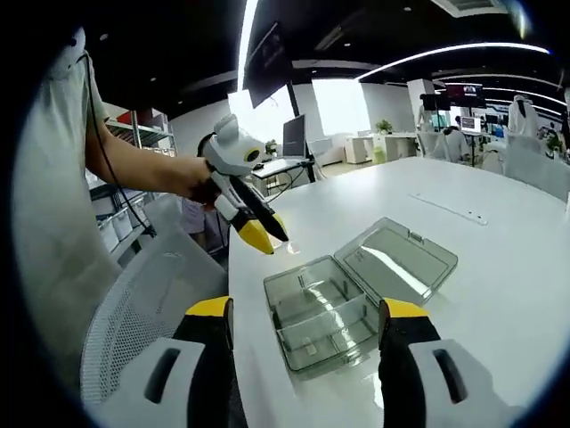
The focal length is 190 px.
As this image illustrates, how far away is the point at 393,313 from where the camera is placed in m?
0.081

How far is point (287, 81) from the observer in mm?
702

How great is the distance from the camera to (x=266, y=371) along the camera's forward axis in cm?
17.5

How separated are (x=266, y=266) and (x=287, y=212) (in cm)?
28.5

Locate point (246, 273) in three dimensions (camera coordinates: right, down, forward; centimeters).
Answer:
(-11.8, 12.0, 38.2)

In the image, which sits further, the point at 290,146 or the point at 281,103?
the point at 281,103

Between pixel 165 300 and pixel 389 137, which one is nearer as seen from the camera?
pixel 165 300

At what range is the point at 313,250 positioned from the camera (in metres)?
0.410

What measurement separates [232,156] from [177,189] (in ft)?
0.382

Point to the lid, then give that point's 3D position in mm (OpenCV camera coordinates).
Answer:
(395, 259), at (138, 60, 244)

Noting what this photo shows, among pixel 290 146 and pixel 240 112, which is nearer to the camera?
pixel 290 146

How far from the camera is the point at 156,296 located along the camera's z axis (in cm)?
20.5

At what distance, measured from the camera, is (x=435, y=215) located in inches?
15.76

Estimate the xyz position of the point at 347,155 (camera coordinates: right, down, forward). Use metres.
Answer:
(1.211, -1.598, 4.552)

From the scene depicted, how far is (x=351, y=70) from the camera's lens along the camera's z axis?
3715 mm

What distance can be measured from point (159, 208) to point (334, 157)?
431.2 centimetres

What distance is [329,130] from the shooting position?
14.425ft

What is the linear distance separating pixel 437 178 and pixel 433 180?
0.040 metres

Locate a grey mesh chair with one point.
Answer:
(134, 303)
